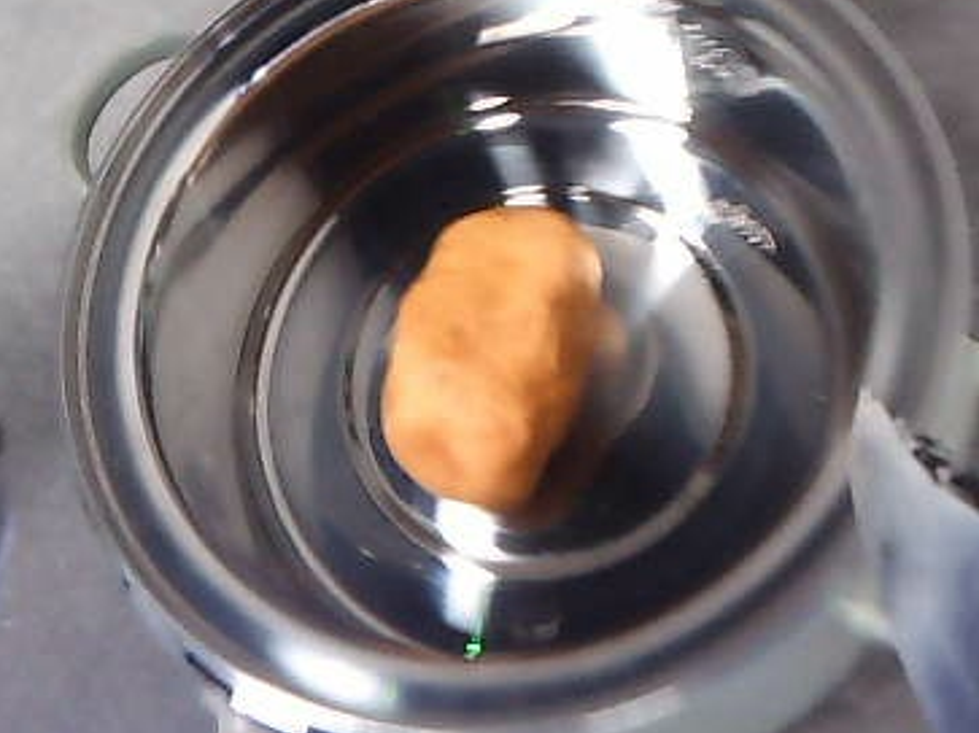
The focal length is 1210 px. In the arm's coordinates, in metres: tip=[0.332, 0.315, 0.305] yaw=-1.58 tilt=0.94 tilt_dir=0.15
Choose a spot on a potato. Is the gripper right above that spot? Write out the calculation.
Potato: pixel (502, 319)
Spot straight below the gripper: (585, 713)
Error right in the image ≈ -0.020 m
Error up in the image ≈ 0.110 m
Image right, in the arm's axes = (cos(yaw), sin(yaw)) = (cos(-1.58), sin(-1.58)) = (-0.009, -1.000)
Image up, in the arm's axes = (-sin(yaw), cos(yaw)) = (1.000, -0.009)
Move = error right · image right + error up · image up = -0.020 · (-0.009, -1.000) + 0.110 · (1.000, -0.009) = (0.110, 0.019) m
Goal = tip + move = (0.332, 0.315) + (0.110, 0.019) = (0.442, 0.334) m
Distance to move = √(0.110² + 0.019²) = 0.112 m
Lined up (within 0.02 m)? 0.112 ≥ 0.02, so no
